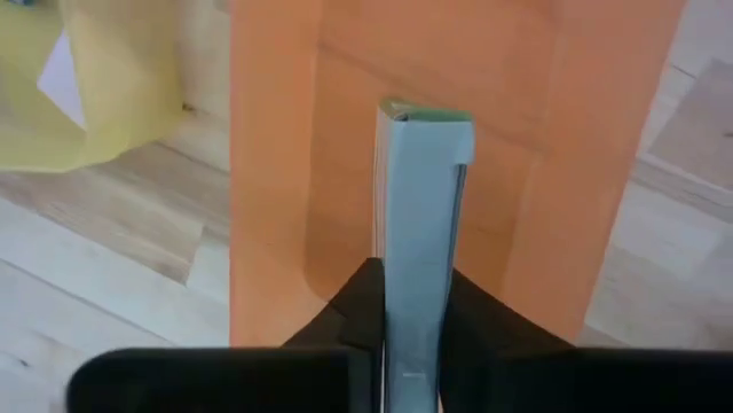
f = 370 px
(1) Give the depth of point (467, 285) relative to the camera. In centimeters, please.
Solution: I'd say 8.6 cm.
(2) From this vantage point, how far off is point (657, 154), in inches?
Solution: 6.6 in, roughly.
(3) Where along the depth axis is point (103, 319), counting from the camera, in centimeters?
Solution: Maybe 24.9 cm.
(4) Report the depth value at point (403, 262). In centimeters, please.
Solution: It's about 7.4 cm away.
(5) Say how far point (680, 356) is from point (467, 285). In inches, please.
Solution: It's about 2.0 in.
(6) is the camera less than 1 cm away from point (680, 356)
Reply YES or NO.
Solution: NO
